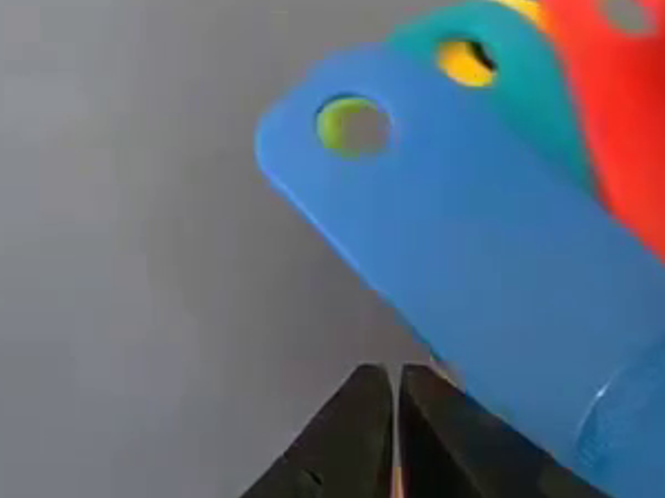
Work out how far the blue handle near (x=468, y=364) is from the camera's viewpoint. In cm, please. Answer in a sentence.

Judging by eye, the blue handle near (x=468, y=364) is 9.8cm from the camera.

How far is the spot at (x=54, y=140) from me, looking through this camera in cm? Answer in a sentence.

From the viewpoint of this photo, the spot at (x=54, y=140) is 14.2cm away.

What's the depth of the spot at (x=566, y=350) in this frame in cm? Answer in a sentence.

The spot at (x=566, y=350) sits 9.6cm from the camera.

